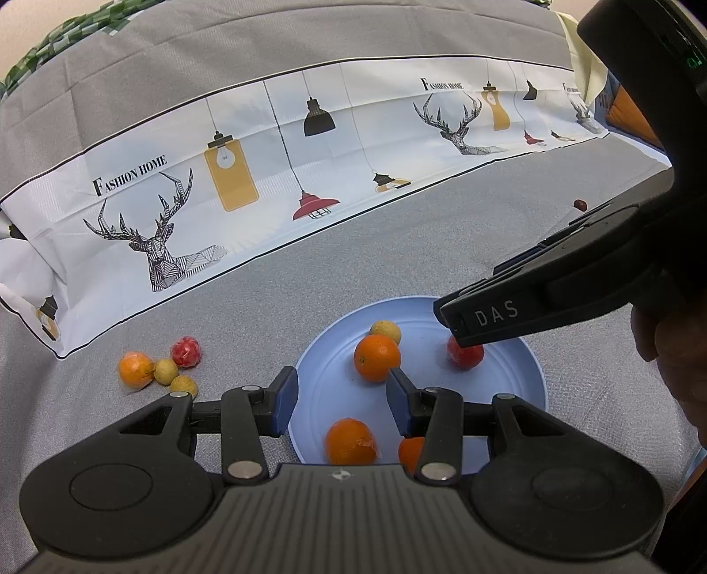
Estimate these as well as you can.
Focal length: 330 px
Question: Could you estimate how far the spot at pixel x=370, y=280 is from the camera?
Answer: About 36.6 cm.

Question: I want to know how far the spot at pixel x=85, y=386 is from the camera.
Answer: About 29.1 cm.

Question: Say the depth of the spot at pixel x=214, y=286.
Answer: About 39.9 cm.

